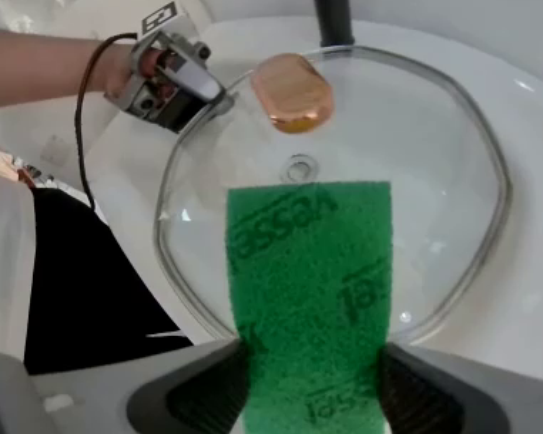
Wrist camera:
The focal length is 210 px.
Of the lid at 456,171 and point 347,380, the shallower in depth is point 347,380.
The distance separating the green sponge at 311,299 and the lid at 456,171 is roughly 6.0 inches.
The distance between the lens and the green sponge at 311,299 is 3.5 inches.
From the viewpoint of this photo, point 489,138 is 4.7 inches away.
